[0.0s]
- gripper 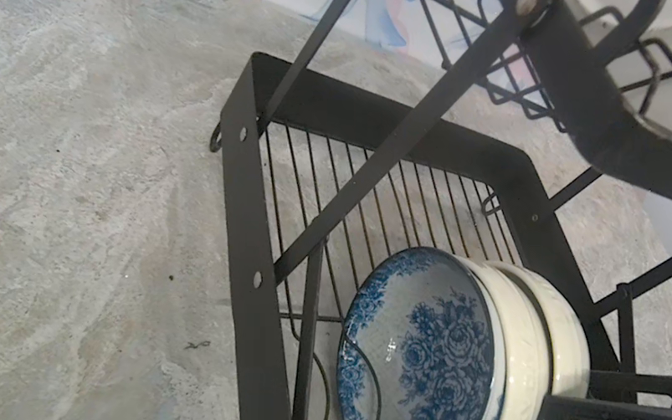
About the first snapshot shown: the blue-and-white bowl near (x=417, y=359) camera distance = 32.9 cm
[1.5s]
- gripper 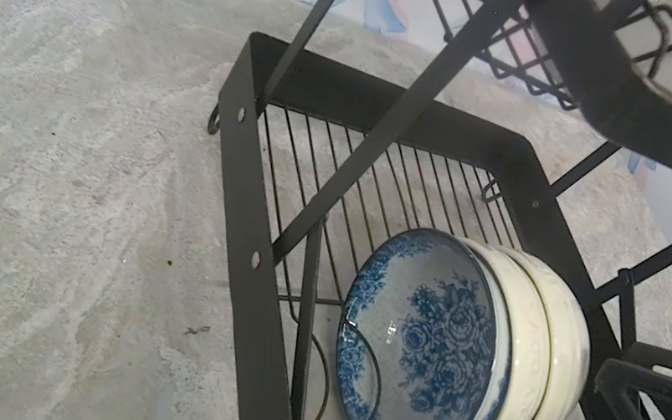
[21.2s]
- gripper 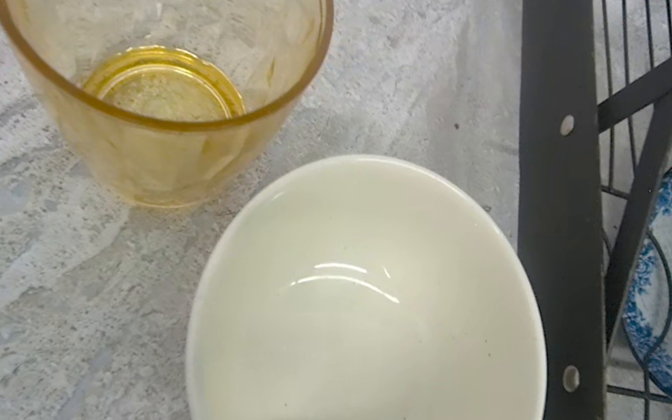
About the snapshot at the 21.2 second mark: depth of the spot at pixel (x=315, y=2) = 16.9 cm
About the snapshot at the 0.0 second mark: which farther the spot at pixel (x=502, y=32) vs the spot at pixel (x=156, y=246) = The spot at pixel (x=156, y=246)
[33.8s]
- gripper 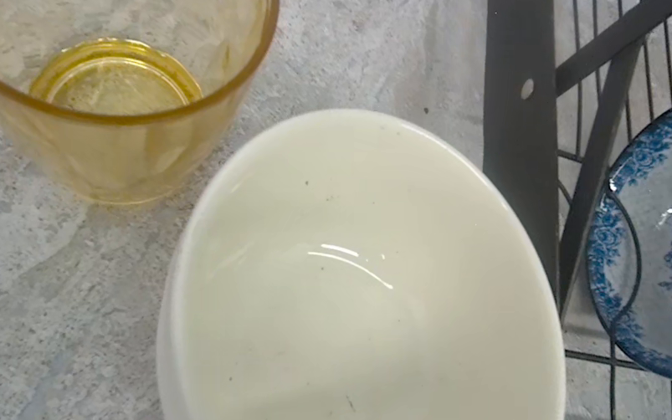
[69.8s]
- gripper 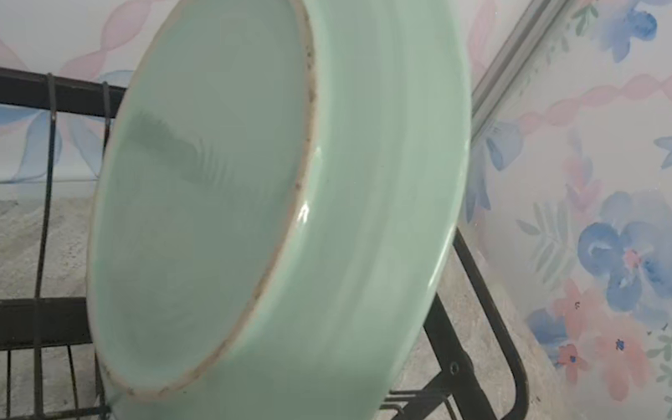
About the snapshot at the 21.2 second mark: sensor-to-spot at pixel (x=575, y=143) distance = 21.5 cm
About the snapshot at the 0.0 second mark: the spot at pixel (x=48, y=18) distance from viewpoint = 39.6 cm
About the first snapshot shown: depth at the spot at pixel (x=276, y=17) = 53.4 cm
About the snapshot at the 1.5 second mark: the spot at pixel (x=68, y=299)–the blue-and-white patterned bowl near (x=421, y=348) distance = 19.3 cm
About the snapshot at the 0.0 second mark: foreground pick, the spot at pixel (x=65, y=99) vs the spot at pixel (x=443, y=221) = The spot at pixel (x=65, y=99)
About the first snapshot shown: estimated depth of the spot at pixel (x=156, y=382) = 30.1 cm
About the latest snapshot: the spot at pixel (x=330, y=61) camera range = 14.7 cm
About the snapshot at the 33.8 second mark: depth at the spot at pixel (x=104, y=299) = 20.8 cm
